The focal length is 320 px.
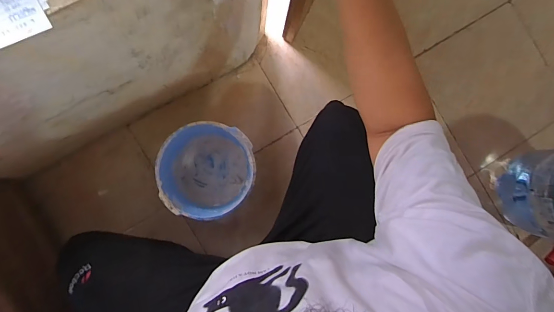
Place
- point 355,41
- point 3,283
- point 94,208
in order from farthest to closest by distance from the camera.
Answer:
point 94,208, point 3,283, point 355,41

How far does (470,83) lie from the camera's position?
3.394ft

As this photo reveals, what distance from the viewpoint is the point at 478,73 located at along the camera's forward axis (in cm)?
103.1

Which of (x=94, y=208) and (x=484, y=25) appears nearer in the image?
(x=94, y=208)

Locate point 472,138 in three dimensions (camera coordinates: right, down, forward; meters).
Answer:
(0.661, -0.061, 1.066)

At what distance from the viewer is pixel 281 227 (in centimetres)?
61.8

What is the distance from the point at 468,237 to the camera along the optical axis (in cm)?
26.7

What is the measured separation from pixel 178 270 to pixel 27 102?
447mm

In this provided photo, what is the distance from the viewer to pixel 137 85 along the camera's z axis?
0.655 metres

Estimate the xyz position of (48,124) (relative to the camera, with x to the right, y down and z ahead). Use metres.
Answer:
(-0.452, -0.062, 0.624)

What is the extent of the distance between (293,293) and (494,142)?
3.299 ft

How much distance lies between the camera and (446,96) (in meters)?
1.033

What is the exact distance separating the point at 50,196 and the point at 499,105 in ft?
4.662

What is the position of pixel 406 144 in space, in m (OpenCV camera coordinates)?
(0.151, -0.013, 0.369)

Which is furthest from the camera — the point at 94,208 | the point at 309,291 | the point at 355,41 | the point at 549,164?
the point at 94,208

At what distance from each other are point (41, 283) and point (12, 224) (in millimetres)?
149

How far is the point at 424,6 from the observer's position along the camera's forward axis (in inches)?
39.90

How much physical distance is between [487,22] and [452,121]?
345 mm

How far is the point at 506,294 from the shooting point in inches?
9.49

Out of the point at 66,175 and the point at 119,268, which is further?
the point at 66,175

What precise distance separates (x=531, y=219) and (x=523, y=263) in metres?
0.866

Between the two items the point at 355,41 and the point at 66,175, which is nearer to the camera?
the point at 355,41

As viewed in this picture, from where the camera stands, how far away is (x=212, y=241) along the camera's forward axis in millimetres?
905
